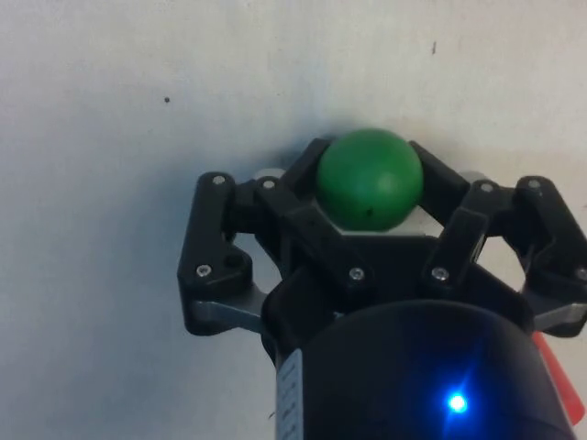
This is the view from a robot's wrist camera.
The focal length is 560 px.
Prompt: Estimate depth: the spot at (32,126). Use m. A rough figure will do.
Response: The spot at (32,126) sits about 0.24 meters away.

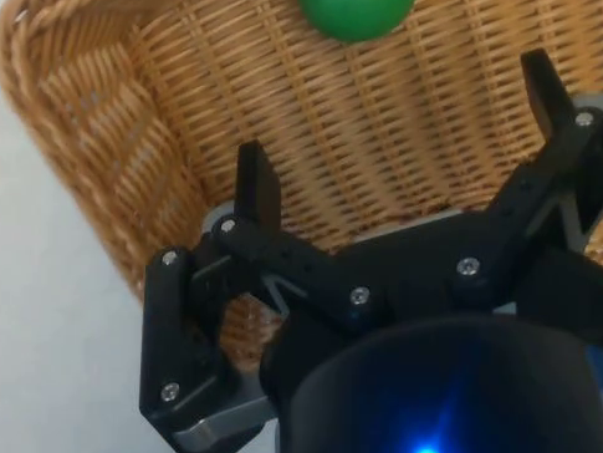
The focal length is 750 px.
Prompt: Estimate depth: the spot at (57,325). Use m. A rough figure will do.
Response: The spot at (57,325) sits about 0.41 meters away.

